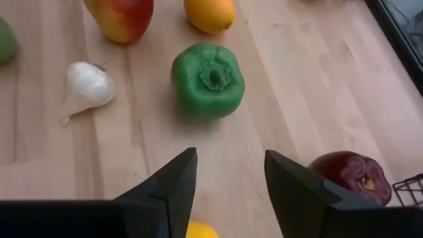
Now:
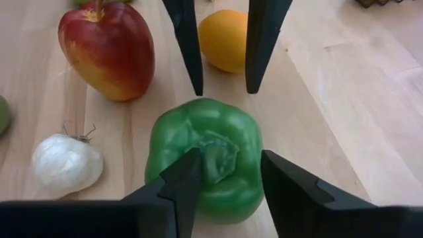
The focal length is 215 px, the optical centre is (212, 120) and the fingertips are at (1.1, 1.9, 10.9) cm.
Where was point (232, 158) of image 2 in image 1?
[227, 75]
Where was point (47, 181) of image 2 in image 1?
[84, 93]
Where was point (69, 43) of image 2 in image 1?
out of view
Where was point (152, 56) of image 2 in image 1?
[152, 11]
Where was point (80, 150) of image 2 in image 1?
[103, 75]
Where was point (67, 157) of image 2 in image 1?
[96, 78]
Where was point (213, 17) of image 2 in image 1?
out of view
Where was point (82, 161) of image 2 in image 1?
[105, 83]
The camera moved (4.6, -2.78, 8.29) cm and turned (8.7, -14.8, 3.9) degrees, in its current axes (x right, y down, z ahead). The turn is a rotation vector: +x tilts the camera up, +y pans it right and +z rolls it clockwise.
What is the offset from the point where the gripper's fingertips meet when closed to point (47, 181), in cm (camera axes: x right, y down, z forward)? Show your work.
Same point in image 1: (84, 93)
Lens distortion: small
Without the rotation = (84, 93) rotated by (-8.7, 14.8, -3.9) degrees = (151, 133)
Parallax in x = 151 - 47 = 104 px
Pixels from centre = 151 - 212 = -61 px
Depth = (focal length * move right - pixels from centre * move ahead) / parallax = (215 * 4.6 - (-61) * 8.29) / 104 = (989 - (-505.69)) / 104 = 1494.69 / 104 = 14.4 cm
Right of the camera: about -11.2 cm
Down from the camera: about 4.2 cm
From the fingertips = (right, down, depth) - fingertips = (-11.2, 4.2, 14.4) - (1.1, 1.9, 10.9) = (-12.3, 2.3, 3.5) cm
Would closing now pinch that exact spot? no
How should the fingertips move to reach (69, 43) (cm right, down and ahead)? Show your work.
Same point in image 1: out of view, so can't triangulate
Depth: about 16.2 cm
Right of the camera: about -11.0 cm
Down from the camera: about -5.8 cm
From the fingertips = (right, down, depth) - fingertips = (-11.0, -5.8, 16.2) - (1.1, 1.9, 10.9) = (-12.1, -7.7, 5.3) cm
Would closing now pinch that exact spot? no
